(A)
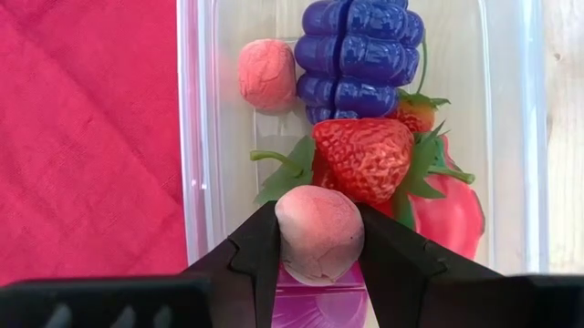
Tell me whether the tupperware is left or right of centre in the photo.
right

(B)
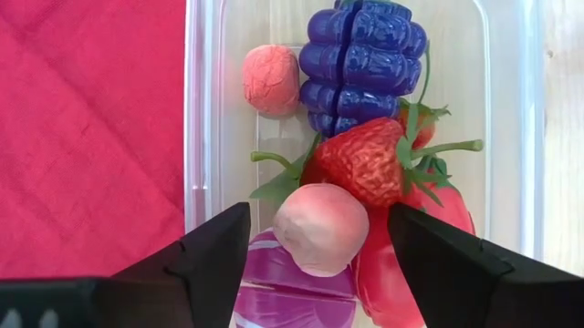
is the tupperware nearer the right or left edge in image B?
left

